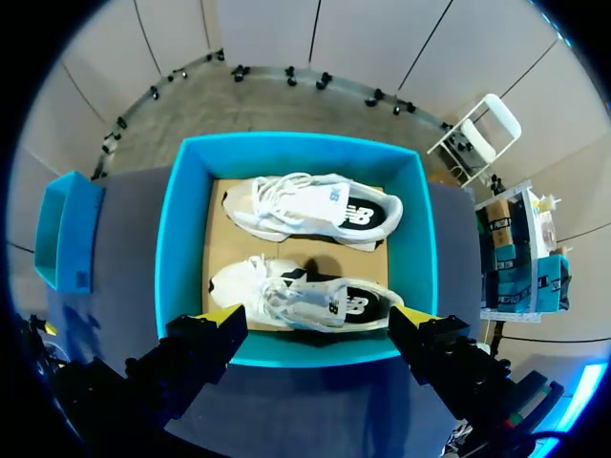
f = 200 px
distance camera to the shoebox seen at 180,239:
24.9 cm
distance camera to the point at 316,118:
136.3 cm
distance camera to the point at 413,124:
153.3 cm
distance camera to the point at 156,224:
32.8 cm
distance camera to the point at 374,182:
39.2 cm
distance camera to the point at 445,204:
44.2 cm
